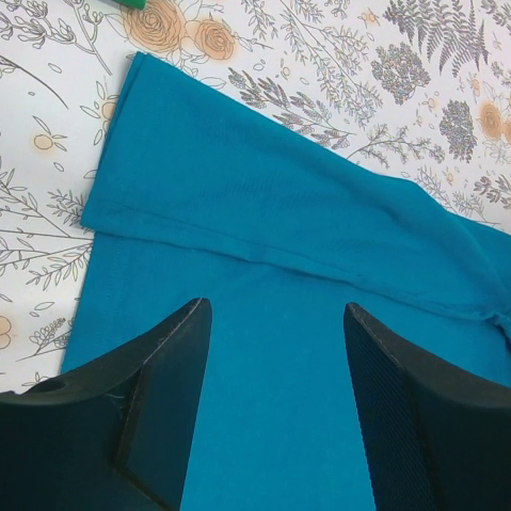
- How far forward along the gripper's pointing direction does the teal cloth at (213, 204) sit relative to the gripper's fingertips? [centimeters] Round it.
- Roughly 11 centimeters
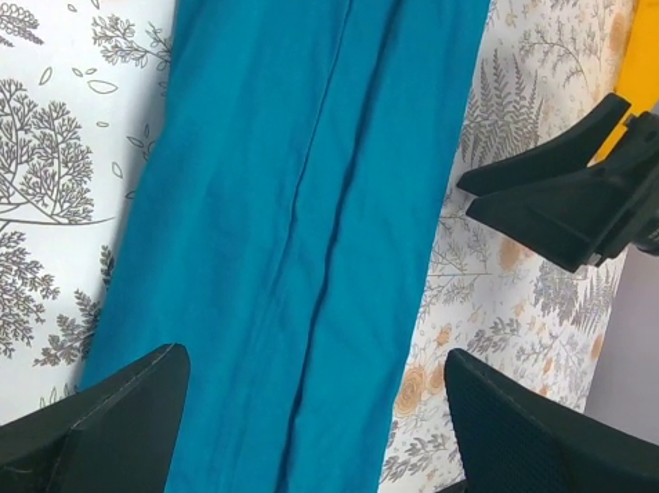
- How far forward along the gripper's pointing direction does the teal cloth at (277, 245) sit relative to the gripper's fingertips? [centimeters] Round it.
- Roughly 12 centimeters
